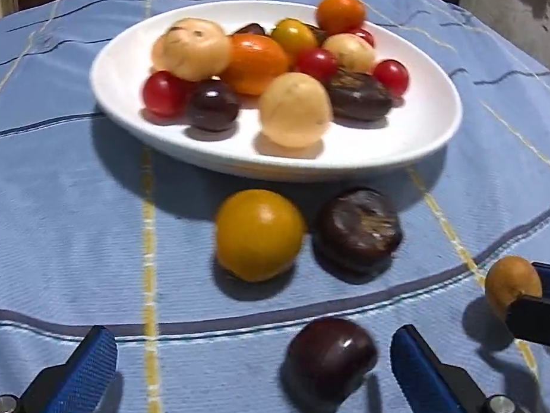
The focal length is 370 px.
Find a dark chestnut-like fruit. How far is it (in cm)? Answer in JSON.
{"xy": [357, 230], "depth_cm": 15.3}
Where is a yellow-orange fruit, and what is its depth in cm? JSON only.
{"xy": [259, 234], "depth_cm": 13.8}
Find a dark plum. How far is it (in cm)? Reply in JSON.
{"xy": [331, 359], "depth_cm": 11.3}
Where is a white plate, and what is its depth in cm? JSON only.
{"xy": [407, 138], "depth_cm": 21.3}
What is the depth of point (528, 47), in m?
1.08
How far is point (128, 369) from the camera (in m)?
0.13
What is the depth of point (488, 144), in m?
0.23
